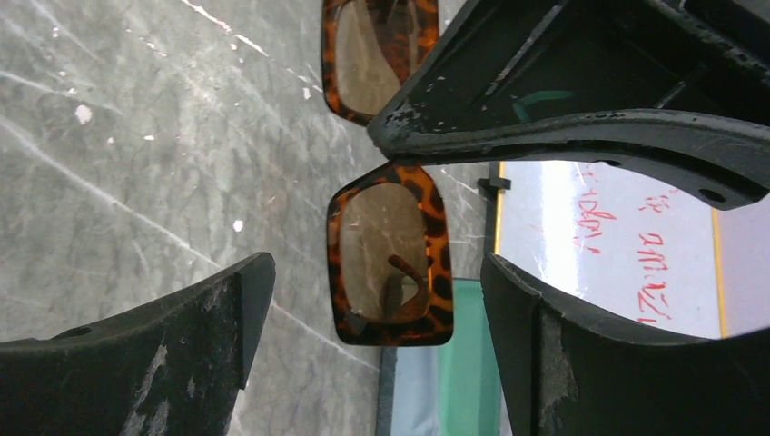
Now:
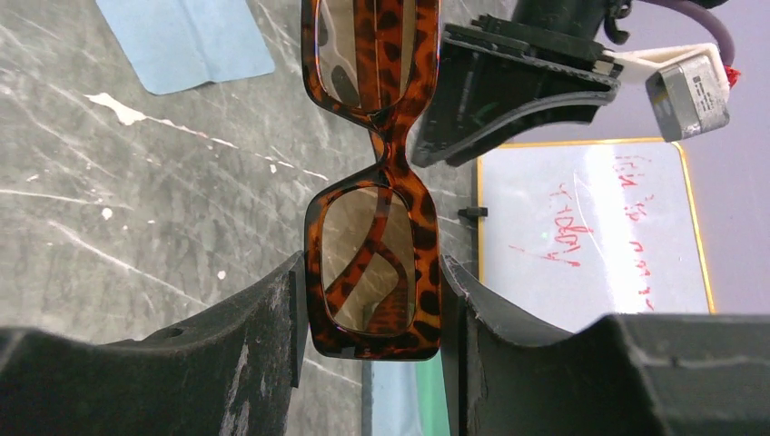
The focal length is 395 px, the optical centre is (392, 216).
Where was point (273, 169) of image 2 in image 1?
[307, 94]
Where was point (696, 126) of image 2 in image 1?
out of view
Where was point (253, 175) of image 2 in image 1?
[283, 97]
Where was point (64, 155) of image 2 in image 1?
[14, 5]
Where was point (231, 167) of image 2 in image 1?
[258, 81]
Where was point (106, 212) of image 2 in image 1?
[82, 111]
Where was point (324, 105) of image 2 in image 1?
moved
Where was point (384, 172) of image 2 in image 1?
moved
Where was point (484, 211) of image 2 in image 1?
[507, 183]
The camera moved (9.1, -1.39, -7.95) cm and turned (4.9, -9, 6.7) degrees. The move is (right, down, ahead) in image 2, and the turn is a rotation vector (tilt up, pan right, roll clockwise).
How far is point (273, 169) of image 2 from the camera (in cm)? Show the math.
Match in image 1: (307, 94)
Lens distortion: small
With the camera's turn undone = (307, 94) rotated by (-4.9, 9, -6.7) degrees = (360, 139)
Parallax in x = 360 - 273 = 87 px
Pixels from centre = 360 - 392 = -32 px
Depth = (focal length × move right - pixels from centre × move ahead) / parallax = (395 × 9.1 - (-32) × (-7.95)) / 87 = (3594.5 - 254.4) / 87 = 3340.1 / 87 = 38.4 cm
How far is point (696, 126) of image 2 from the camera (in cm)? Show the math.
Match in image 1: out of view, so can't triangulate
Depth by eye ≈ 22.2 cm
